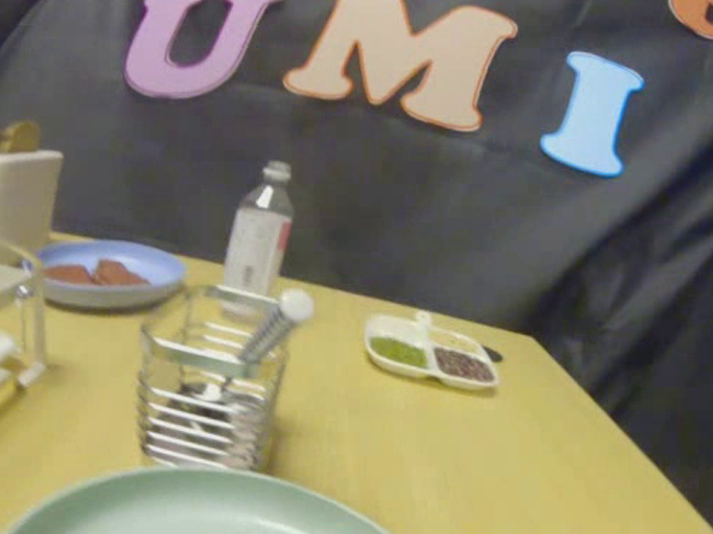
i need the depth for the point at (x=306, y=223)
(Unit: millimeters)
768 mm
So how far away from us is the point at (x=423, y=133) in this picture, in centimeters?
73.3 cm
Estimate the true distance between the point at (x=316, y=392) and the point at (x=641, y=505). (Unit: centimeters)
30.1 cm
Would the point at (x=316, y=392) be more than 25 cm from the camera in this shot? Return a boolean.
true
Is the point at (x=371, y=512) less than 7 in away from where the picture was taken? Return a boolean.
false
